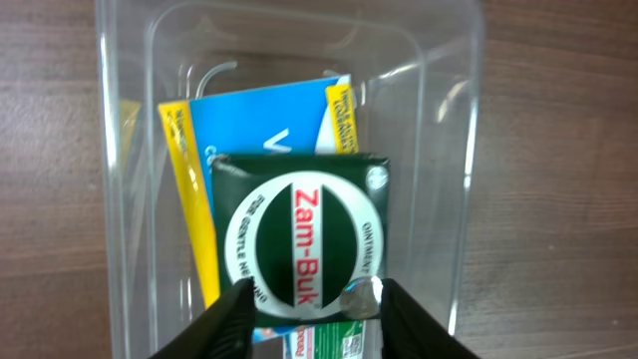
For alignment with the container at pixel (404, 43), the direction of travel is right.
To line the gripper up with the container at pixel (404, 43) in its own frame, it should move 5.7 centimetres right and 5.9 centimetres up.
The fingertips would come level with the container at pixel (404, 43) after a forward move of 16.8 centimetres.
